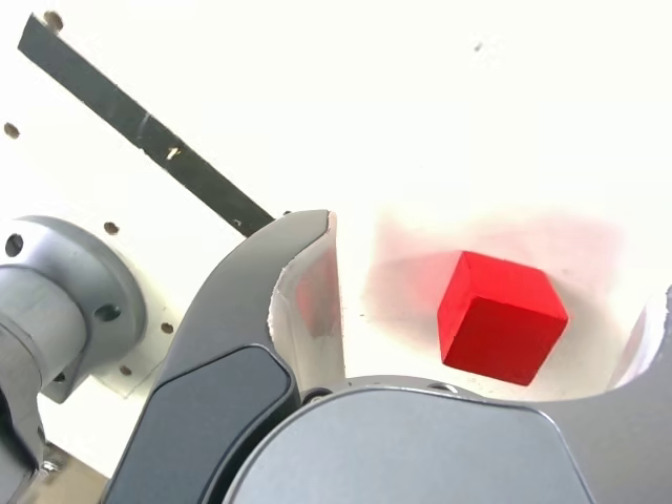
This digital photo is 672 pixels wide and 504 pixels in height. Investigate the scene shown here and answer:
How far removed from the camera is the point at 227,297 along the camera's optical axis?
0.084m

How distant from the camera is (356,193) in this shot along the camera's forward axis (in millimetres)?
196

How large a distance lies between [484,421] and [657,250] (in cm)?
18.4

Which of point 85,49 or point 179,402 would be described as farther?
point 85,49

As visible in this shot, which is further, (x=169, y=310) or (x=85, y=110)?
(x=169, y=310)

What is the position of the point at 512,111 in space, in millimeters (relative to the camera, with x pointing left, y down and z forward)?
(-74, -58, 168)

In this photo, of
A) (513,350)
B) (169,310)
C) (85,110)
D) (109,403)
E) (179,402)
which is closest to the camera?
(179,402)

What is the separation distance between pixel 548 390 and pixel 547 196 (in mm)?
118

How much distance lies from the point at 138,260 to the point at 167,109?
0.091 metres

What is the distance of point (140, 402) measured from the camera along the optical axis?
0.297m

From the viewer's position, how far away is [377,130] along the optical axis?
0.592ft

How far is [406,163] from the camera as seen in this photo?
0.185 meters

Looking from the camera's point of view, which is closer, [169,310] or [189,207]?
[189,207]

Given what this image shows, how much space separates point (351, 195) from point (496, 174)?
0.066m

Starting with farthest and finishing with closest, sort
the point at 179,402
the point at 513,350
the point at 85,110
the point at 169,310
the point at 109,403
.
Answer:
the point at 109,403
the point at 169,310
the point at 85,110
the point at 513,350
the point at 179,402

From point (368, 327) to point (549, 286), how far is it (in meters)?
0.095

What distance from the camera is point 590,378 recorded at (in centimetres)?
22.3

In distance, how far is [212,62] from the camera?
0.178 meters

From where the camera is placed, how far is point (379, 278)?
21.5 cm

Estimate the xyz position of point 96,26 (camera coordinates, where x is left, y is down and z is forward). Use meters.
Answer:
(0.104, -0.099, 0.179)

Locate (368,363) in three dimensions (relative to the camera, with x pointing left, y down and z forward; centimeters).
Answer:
(-2.1, 6.6, 24.4)

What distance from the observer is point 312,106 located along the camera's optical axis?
18.0 centimetres

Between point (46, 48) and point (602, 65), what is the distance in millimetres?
238
